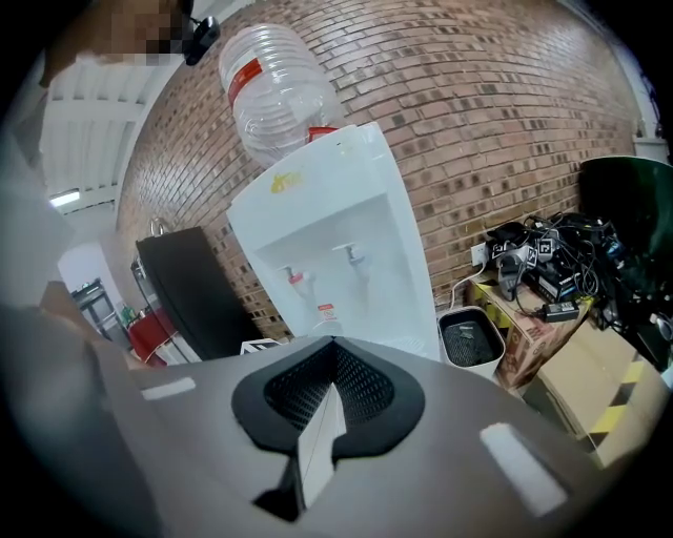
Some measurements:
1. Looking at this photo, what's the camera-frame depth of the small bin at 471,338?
45.9 cm.
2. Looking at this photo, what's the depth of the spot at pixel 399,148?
47.2 cm.
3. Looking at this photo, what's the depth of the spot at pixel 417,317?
25.6 cm.
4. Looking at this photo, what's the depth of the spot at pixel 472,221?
50.5 cm.
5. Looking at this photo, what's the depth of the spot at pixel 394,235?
20.7 cm.
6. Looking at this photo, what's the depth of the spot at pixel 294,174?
19.9 cm.
